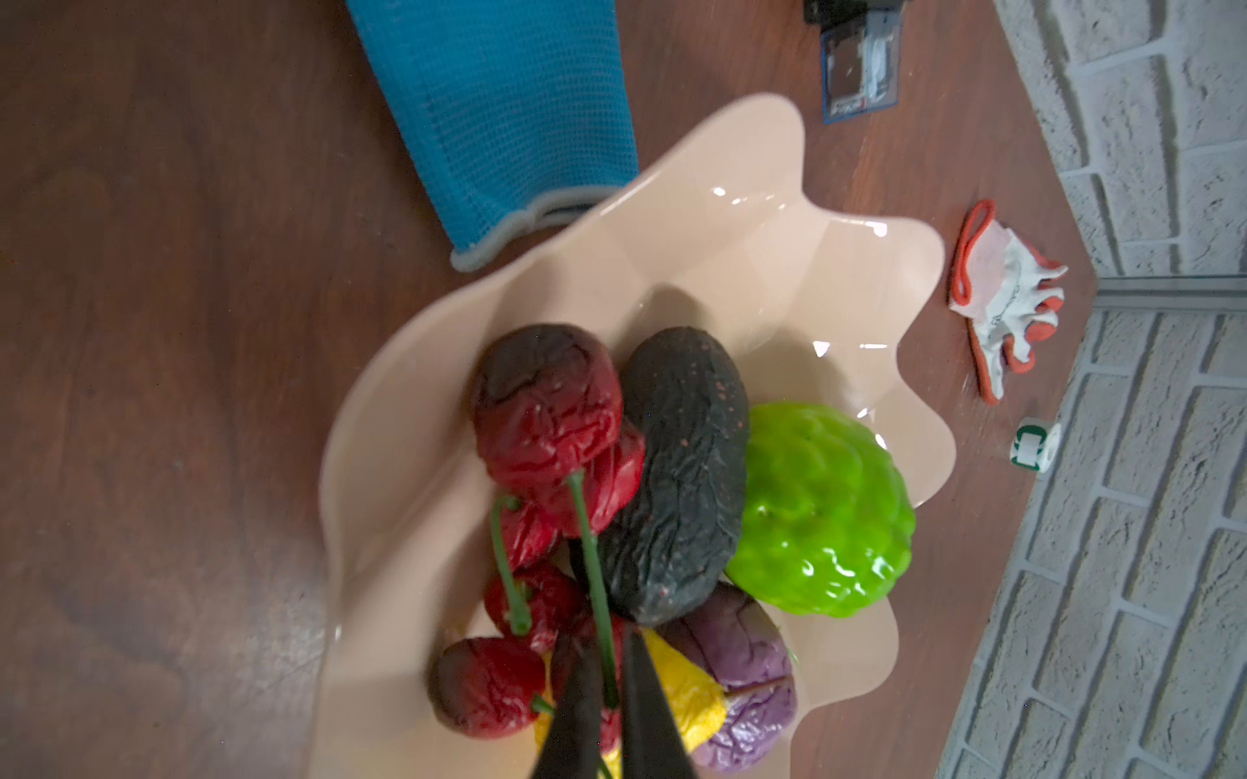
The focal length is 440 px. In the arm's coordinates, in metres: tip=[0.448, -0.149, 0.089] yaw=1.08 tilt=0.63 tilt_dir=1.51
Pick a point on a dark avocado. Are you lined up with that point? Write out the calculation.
Dark avocado: at (680, 472)
Going straight down, the gripper lands at: (537, 572)
Offset right in the image: about 0.038 m
Offset up in the image: about 0.025 m
Image right, in the arm's axes = (cos(yaw), sin(yaw)) = (cos(1.08), sin(1.08)) = (0.471, 0.882)
Image up, in the arm's axes = (-sin(yaw), cos(yaw)) = (-0.882, 0.471)
Move = offset right * image right + offset up * image up = 0.038 * (0.471, 0.882) + 0.025 * (-0.882, 0.471) = (-0.004, 0.045) m
Goal = tip + move = (0.448, -0.149) + (-0.004, 0.045) = (0.444, -0.104) m
Length of the move = sqrt((-0.004)^2 + 0.045^2) = 0.045 m
Lined up (within 0.02 m)? 0.045 >= 0.02, so no
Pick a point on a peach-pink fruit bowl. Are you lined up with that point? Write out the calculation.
Peach-pink fruit bowl: at (742, 257)
Going straight down, the gripper lands at: (537, 572)
Offset right in the image: about 0.074 m
Offset up in the image: about 0.083 m
Image right, in the arm's axes = (cos(yaw), sin(yaw)) = (cos(1.08), sin(1.08)) = (0.471, 0.882)
Image up, in the arm's axes = (-sin(yaw), cos(yaw)) = (-0.882, 0.471)
Move = offset right * image right + offset up * image up = 0.074 * (0.471, 0.882) + 0.083 * (-0.882, 0.471) = (-0.038, 0.104) m
Goal = tip + move = (0.448, -0.149) + (-0.038, 0.104) = (0.410, -0.045) m
Length of the move = sqrt((-0.038)^2 + 0.104^2) = 0.111 m
Lined up (within 0.02 m)? 0.111 >= 0.02, so no
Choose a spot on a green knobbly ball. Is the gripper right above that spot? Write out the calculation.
Green knobbly ball: at (823, 513)
Going straight down, the gripper lands at: (537, 572)
Offset right in the image: about 0.088 m
Offset up in the image: about 0.006 m
Image right, in the arm's axes = (cos(yaw), sin(yaw)) = (cos(1.08), sin(1.08)) = (0.471, 0.882)
Image up, in the arm's axes = (-sin(yaw), cos(yaw)) = (-0.882, 0.471)
Move = offset right * image right + offset up * image up = 0.088 * (0.471, 0.882) + 0.006 * (-0.882, 0.471) = (0.036, 0.080) m
Goal = tip + move = (0.448, -0.149) + (0.036, 0.080) = (0.484, -0.069) m
Length of the move = sqrt(0.036^2 + 0.080^2) = 0.088 m
Lined up (within 0.02 m)? 0.088 >= 0.02, so no
